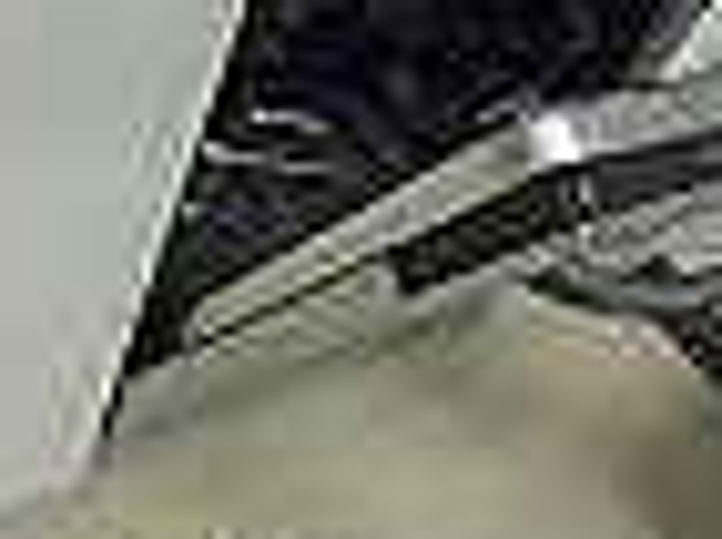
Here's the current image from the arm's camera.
depth check: the built-in steel-fronted dishwasher at (574, 177) beyond the surface at (401, 483)? True or false?
Answer:
False.
What depth would a depth sensor at the camera report for the floor at (391, 483)? Measure in feet. Roughly is fine.
Answer:
4
Say whether the surface at (645, 371) sits closer to the lens than the surface at (188, 493) does. True or false?
Answer:
False.
which one is more distant the surface at (564, 513) or the surface at (208, 45)
Answer:
surface at (564, 513)
How far is the surface at (686, 432) from me, looking through this camera? Measure in feet. Roughly is fine.
Answer:
5
